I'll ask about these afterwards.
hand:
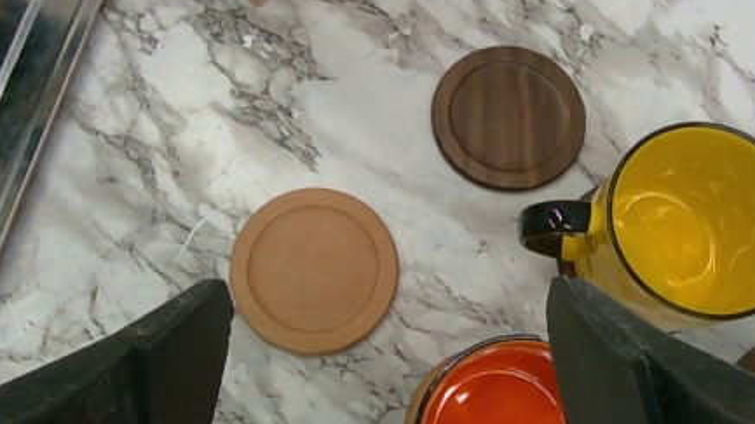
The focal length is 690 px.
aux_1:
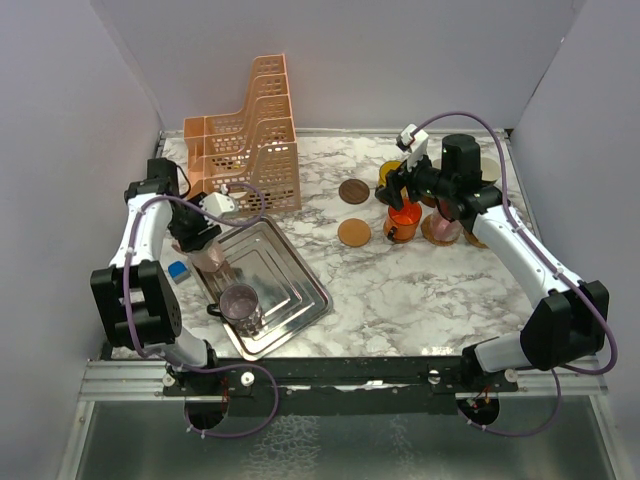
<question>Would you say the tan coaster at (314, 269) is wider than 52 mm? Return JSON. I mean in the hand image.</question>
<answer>{"value": true}</answer>
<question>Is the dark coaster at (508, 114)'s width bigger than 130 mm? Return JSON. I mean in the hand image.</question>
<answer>{"value": false}</answer>
